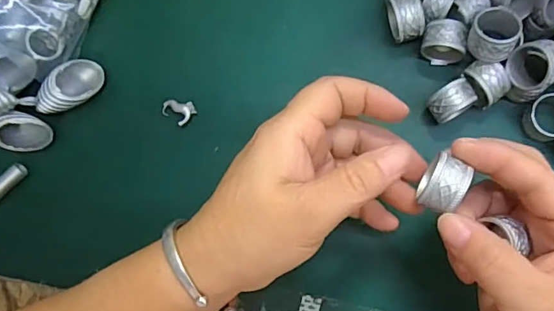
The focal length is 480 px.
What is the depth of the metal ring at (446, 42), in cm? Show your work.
Opposite edges: (443, 18), (443, 65)
True size ≈ 3.0 cm
Size in the image = 65 - 18 = 47 px
Depth = focal length · true size / size in the image = 480 · 3.0 / 47 = 30.6 cm
